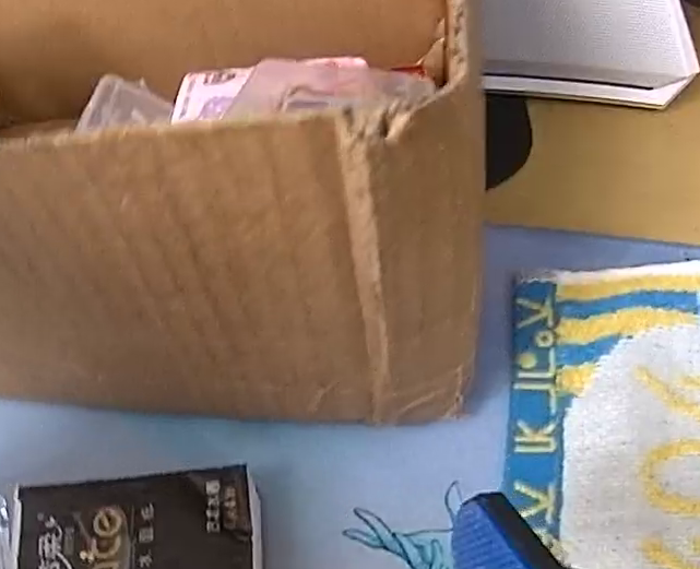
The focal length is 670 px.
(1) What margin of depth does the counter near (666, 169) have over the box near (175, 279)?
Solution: 0.116 metres
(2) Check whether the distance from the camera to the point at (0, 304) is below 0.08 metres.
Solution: Nope
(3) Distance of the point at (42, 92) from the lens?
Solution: 0.280 metres
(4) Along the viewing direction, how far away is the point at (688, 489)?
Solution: 0.159 metres
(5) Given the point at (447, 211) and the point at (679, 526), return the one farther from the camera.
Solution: The point at (679, 526)
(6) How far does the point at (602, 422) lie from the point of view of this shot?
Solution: 0.174 metres
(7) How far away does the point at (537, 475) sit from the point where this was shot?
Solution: 0.168 metres
